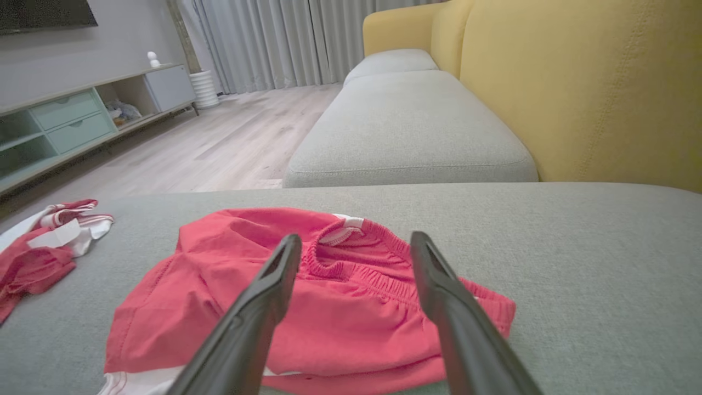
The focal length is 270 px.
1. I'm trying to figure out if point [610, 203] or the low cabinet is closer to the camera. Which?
point [610, 203]
